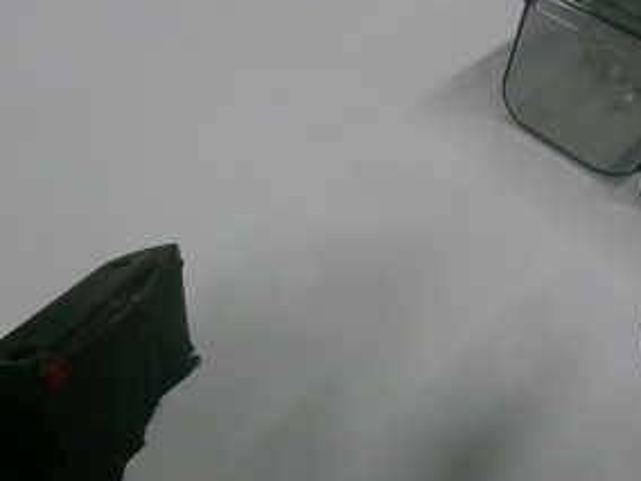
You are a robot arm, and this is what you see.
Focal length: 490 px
Which one is farther, camera-wise: the surface at <563, 292> or the surface at <48, 186>? Return JSON.
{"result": "surface at <48, 186>"}
Which one is farther, camera-wise: the surface at <267, 77> or the surface at <468, 215>? Return JSON.
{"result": "surface at <267, 77>"}
Which one is farther, camera-wise: the surface at <145, 333> or the surface at <163, 238>? Return JSON.
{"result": "surface at <163, 238>"}
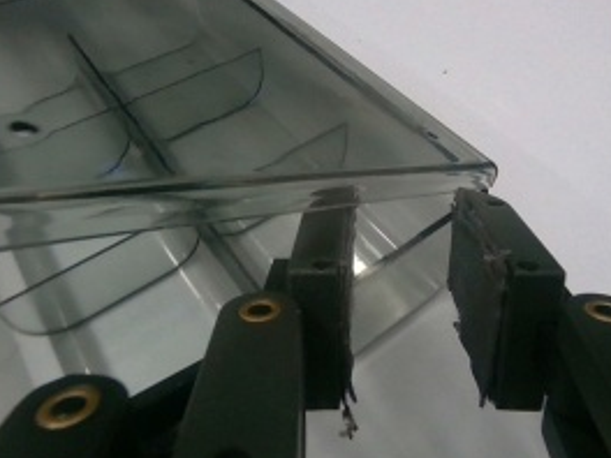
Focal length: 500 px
Which one is farther, camera-wise: the box seen at <93, 82> or the surface at <225, 345>? Return JSON.
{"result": "box seen at <93, 82>"}
Which one is farther, camera-wise: the surface at <258, 119> or the surface at <200, 294>? Return JSON.
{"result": "surface at <258, 119>"}
Which one is farther, camera-wise: the surface at <517, 105> or the surface at <577, 327>? Return JSON.
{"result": "surface at <517, 105>"}
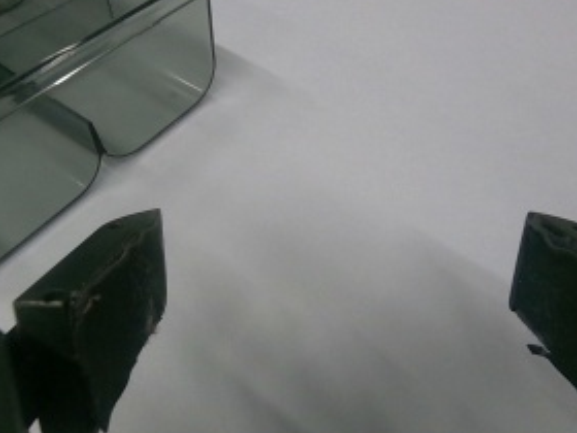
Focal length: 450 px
Which one is farther, camera-wise: the box seen at <13, 102> or the surface at <137, 236>? Return JSON.
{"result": "box seen at <13, 102>"}
Which one is farther, camera-wise: the surface at <13, 322> or the surface at <221, 192>? Return JSON.
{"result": "surface at <221, 192>"}
Which one is farther, camera-wise: the surface at <200, 159> or the surface at <161, 275>? Return JSON.
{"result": "surface at <200, 159>"}
